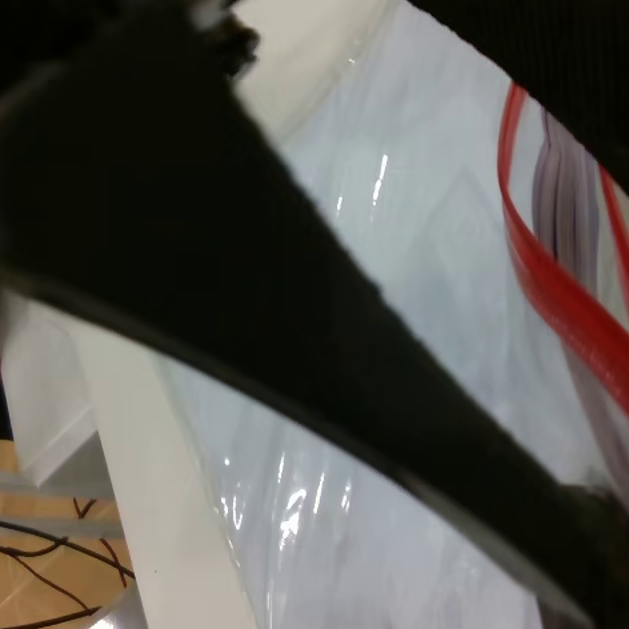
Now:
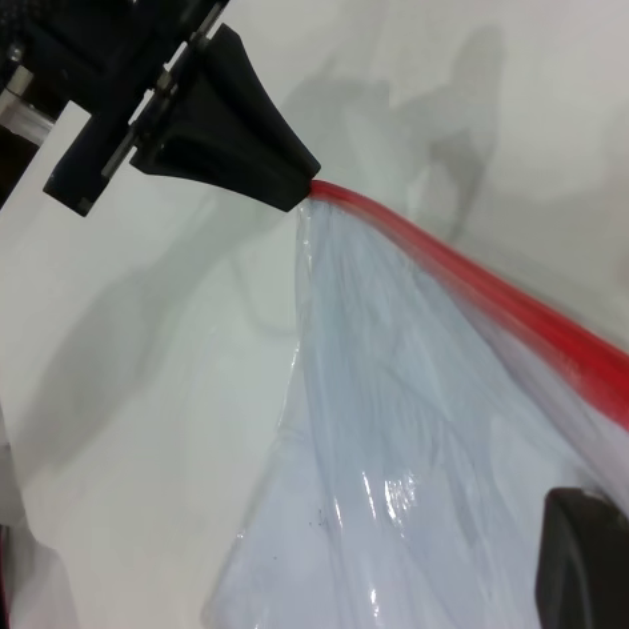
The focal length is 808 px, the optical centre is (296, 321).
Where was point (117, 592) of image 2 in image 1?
[140, 390]
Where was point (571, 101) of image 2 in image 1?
out of view
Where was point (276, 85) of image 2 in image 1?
out of view
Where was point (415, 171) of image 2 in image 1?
out of view
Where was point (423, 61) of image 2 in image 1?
out of view
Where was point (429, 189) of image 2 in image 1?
out of view
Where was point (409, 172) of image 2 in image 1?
out of view
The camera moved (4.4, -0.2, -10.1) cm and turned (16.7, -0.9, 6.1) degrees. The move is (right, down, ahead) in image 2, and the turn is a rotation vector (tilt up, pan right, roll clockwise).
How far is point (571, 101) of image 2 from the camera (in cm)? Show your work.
Match in image 1: out of view, so can't triangulate
Estimated depth ≈ 35.5 cm
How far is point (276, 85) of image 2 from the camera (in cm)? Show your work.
Match in image 1: out of view, so can't triangulate
Estimated depth ≈ 54.4 cm
